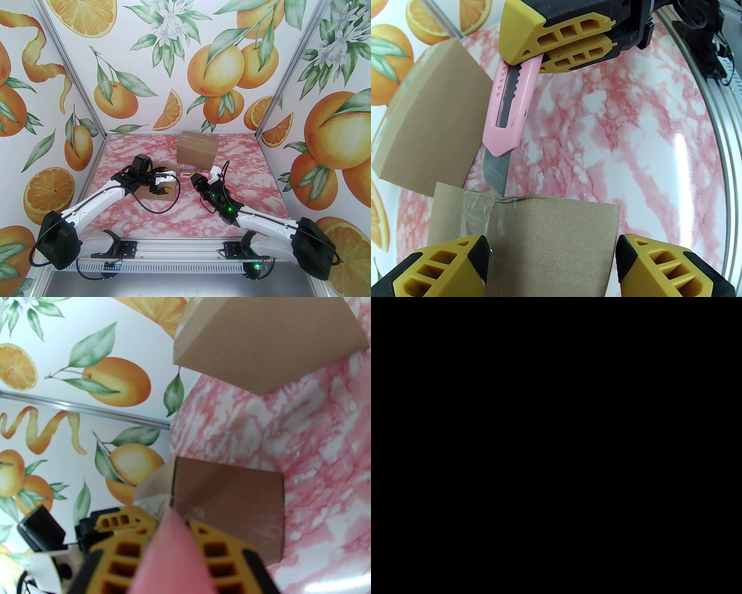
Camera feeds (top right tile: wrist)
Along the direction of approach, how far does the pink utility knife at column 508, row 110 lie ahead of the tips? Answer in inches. 1.8 in
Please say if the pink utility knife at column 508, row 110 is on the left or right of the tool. left
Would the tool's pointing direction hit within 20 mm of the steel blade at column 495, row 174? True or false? false
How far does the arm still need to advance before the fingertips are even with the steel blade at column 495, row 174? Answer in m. 0.032 m
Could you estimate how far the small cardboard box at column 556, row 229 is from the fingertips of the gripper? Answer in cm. 1.0 cm
